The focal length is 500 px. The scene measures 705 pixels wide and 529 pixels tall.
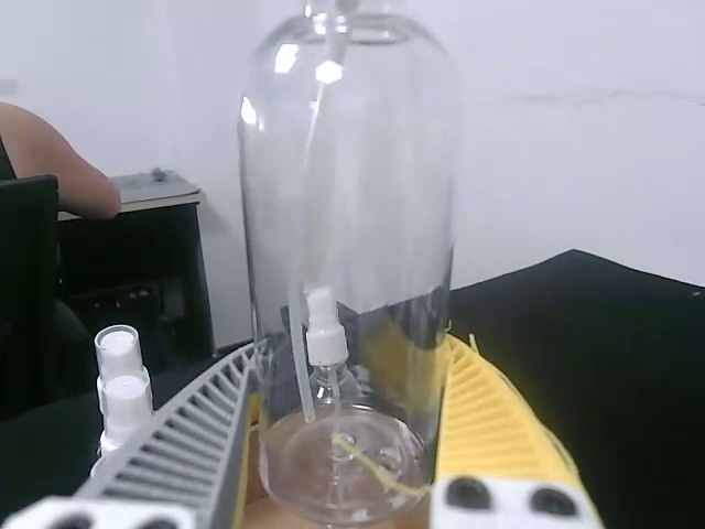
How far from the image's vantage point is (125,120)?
1.526 meters

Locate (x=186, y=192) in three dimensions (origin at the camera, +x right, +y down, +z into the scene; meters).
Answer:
(-0.437, -0.188, 1.425)

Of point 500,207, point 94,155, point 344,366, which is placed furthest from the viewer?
point 94,155

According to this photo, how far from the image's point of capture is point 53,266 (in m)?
0.677

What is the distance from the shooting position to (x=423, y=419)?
0.140 metres

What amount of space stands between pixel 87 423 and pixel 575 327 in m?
0.476

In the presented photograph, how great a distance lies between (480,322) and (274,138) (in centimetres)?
47.3

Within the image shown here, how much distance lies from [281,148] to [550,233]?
0.702 m

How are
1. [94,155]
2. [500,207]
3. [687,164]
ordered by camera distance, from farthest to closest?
1. [94,155]
2. [500,207]
3. [687,164]

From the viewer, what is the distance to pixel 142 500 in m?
0.099

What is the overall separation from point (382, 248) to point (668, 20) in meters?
0.618

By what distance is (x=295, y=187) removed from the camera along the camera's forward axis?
0.411ft

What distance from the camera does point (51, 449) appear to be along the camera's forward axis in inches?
14.94

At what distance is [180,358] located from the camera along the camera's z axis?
165.6cm

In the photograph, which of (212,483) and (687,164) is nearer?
(212,483)

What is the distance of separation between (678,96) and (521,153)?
227mm

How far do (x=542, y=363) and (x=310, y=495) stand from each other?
1.292 feet

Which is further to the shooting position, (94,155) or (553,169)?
(94,155)

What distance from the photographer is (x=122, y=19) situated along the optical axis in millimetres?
1437

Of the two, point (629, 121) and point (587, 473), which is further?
point (629, 121)

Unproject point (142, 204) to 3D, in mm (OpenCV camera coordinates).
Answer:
(-538, -147, 1365)

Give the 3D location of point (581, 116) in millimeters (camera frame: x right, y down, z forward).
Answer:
(323, -190, 671)

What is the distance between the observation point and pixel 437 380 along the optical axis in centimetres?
14.2
